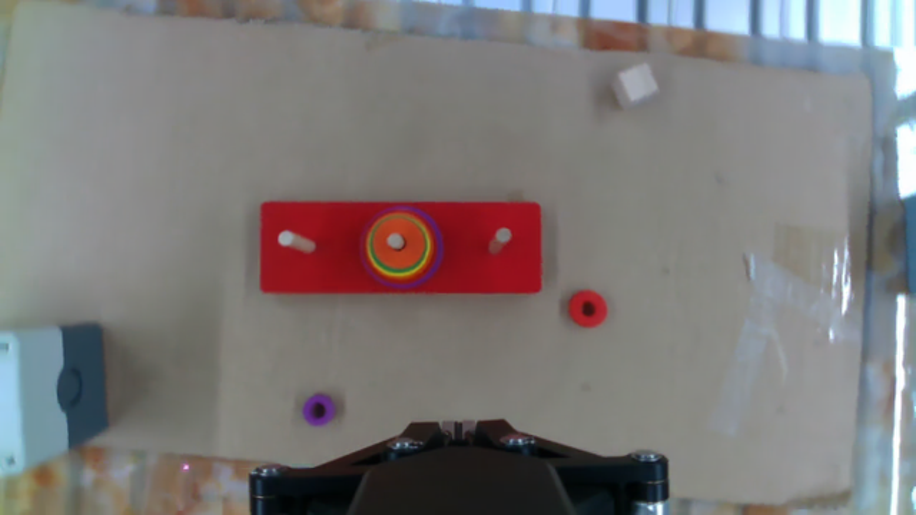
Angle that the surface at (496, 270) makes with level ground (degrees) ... 3°
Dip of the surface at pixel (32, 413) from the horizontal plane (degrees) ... 86°
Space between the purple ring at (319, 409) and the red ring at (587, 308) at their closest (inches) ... 6.4 in
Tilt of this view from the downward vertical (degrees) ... 4°
